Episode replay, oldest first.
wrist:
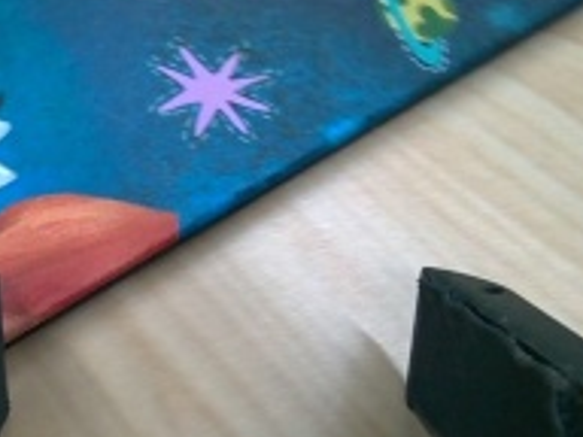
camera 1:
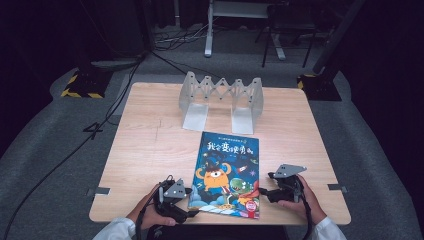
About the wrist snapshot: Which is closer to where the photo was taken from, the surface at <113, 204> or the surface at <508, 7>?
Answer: The surface at <113, 204>.
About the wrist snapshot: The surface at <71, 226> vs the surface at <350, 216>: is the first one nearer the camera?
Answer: Yes.
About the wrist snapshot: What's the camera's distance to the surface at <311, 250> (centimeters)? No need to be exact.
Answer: 12 centimetres.
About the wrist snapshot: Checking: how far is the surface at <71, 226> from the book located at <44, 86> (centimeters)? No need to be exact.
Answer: 3 centimetres.
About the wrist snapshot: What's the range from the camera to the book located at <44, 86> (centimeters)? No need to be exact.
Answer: 11 centimetres.
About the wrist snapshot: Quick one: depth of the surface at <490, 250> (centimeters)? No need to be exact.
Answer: 13 centimetres.
